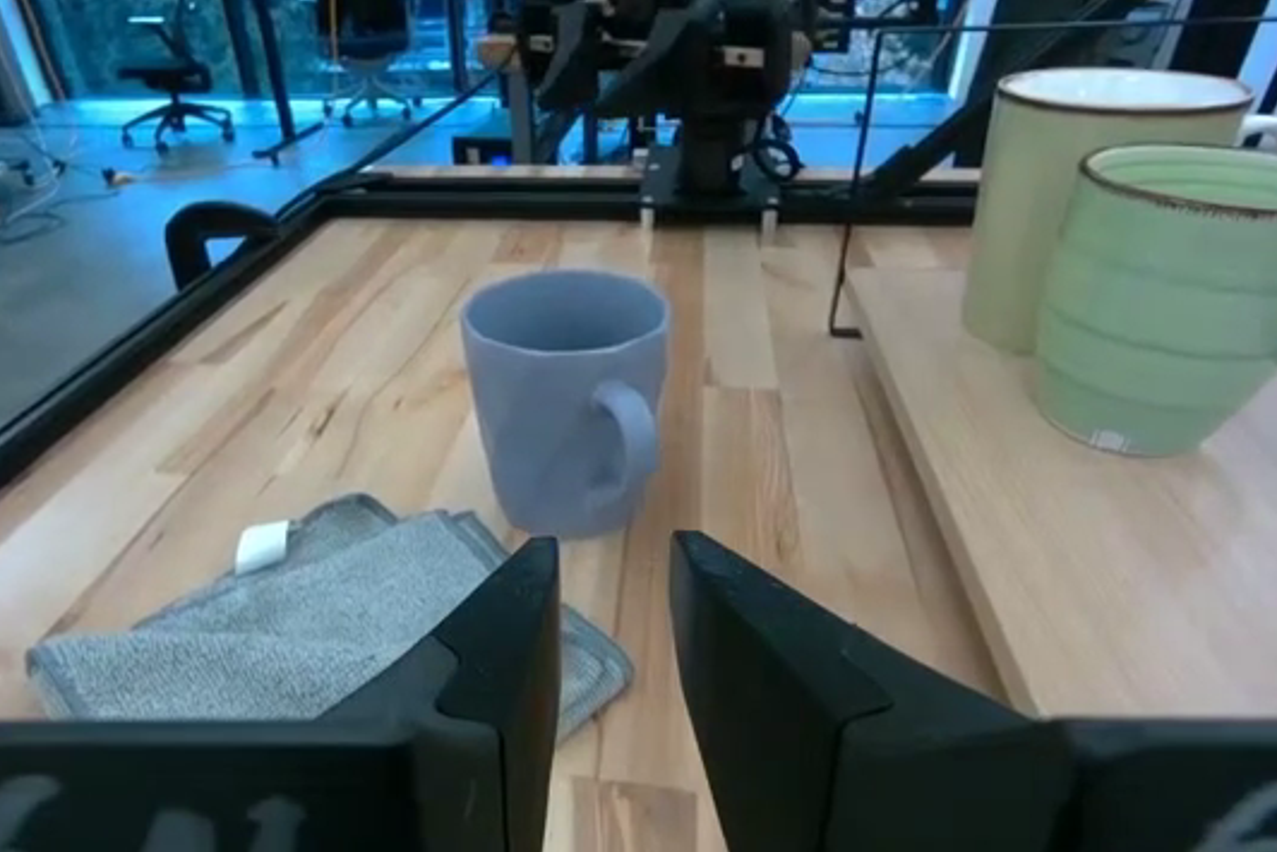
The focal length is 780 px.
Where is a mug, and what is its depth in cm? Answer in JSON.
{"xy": [565, 330], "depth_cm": 37.5}
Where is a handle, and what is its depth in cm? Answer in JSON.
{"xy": [618, 399], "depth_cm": 29.6}
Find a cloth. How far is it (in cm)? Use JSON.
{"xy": [277, 639], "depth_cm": 27.7}
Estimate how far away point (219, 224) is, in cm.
66.3
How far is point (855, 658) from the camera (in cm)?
6.8
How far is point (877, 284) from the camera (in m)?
0.47
